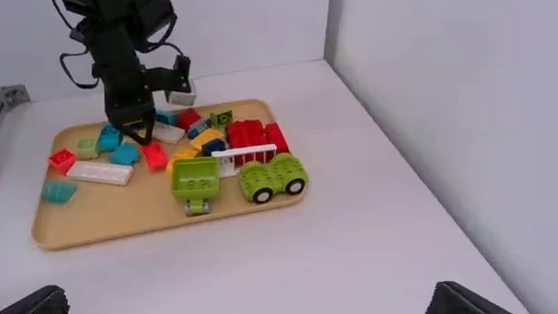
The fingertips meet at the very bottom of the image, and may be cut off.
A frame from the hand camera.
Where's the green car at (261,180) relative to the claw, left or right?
Right.
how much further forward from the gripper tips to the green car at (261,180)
40.2 cm.
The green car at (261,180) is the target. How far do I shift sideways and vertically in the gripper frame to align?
Right 1.5 cm / down 17.9 cm.
